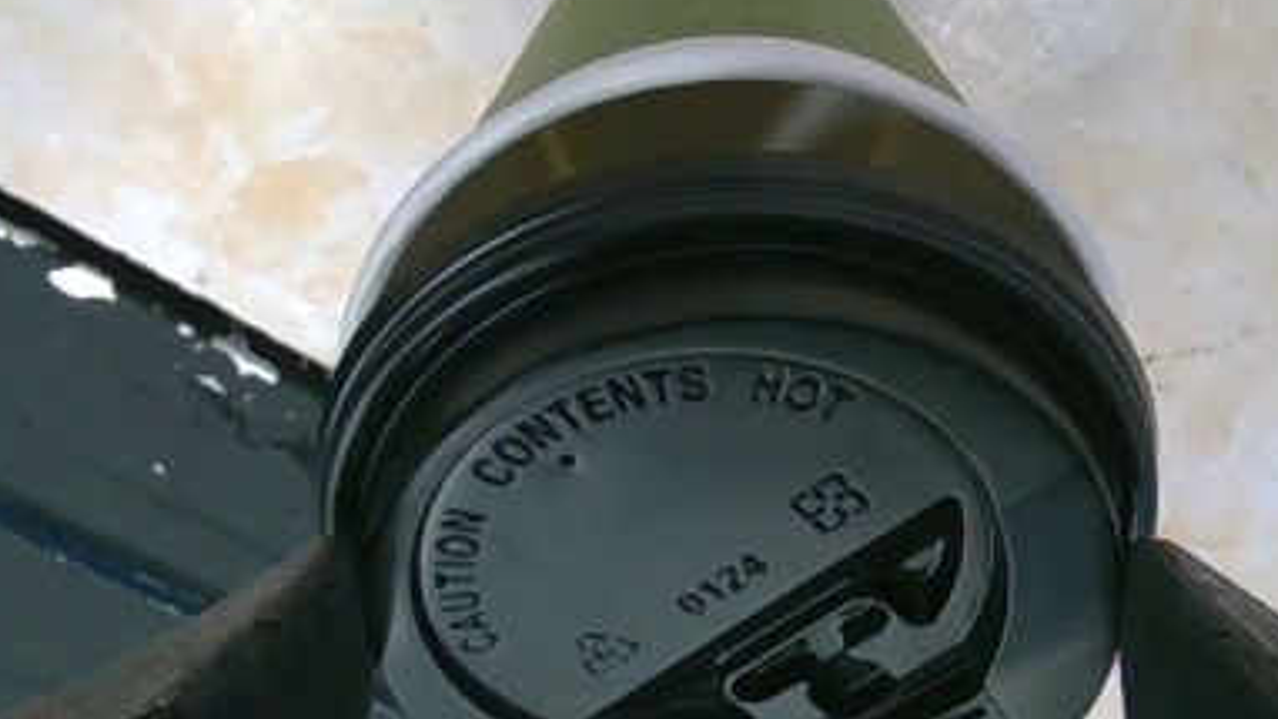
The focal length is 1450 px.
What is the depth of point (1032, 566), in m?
0.14
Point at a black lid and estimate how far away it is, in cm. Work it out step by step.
Pixel: (744, 423)
Edges: (336, 508), (1149, 508)
Apparent size = 1149 − 336 = 813 px
True size ≈ 7.8 cm
Distance from the camera = focal length × true size / apparent size = 1450 × 7.8 / 813 = 13.9 cm
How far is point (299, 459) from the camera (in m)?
0.29
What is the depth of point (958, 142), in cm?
14.5
